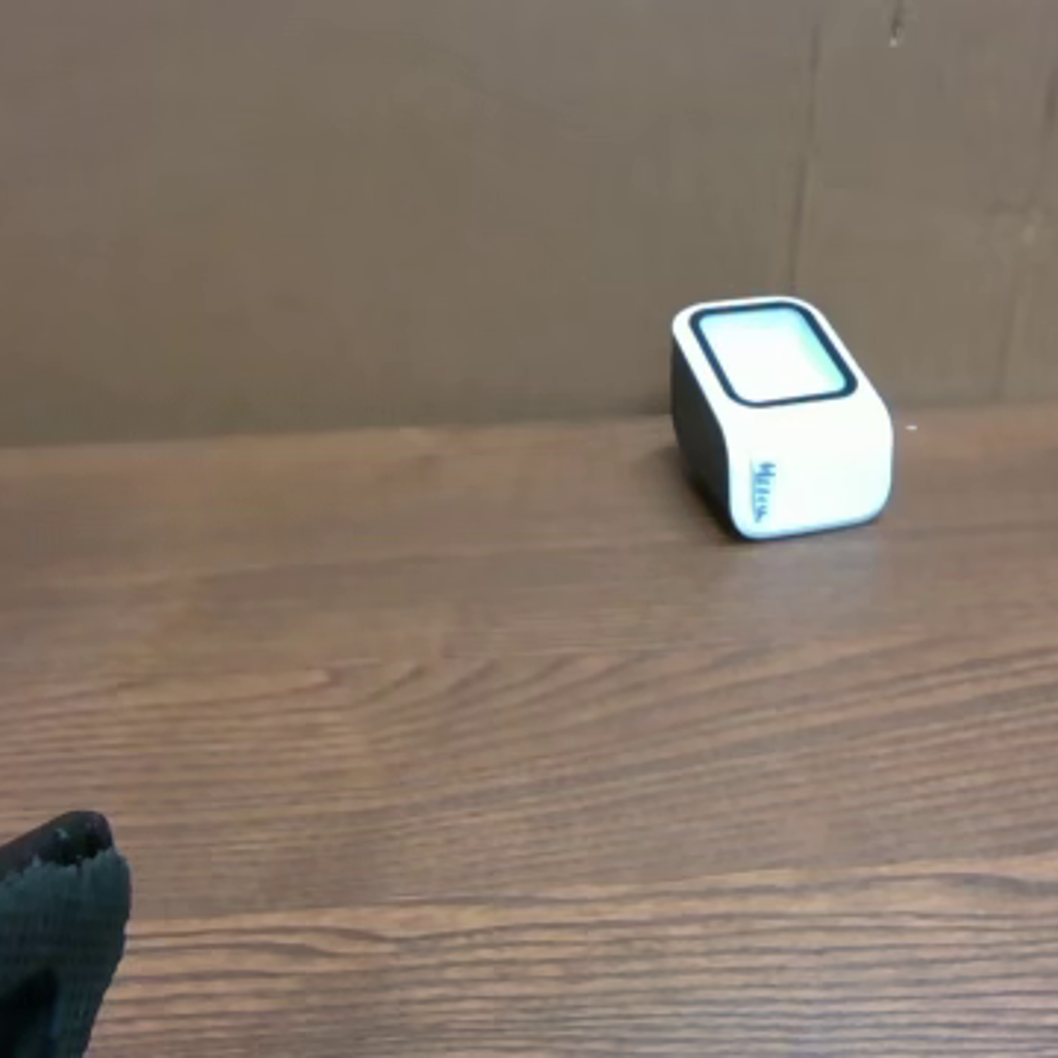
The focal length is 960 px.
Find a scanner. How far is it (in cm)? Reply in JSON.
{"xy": [780, 418], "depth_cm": 46.6}
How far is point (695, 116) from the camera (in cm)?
55.0
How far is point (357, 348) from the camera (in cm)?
61.8
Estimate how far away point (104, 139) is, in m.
0.55
